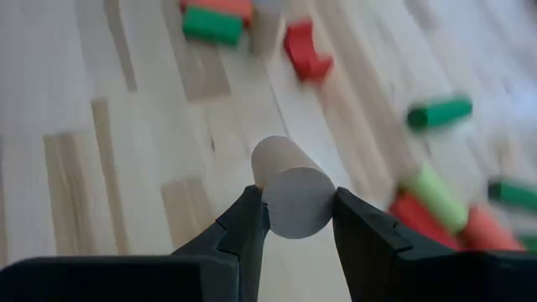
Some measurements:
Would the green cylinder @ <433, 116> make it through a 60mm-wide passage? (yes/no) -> yes
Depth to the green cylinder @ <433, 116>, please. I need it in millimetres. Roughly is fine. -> about 283mm
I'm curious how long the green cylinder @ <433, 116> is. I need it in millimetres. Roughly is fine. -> about 69mm
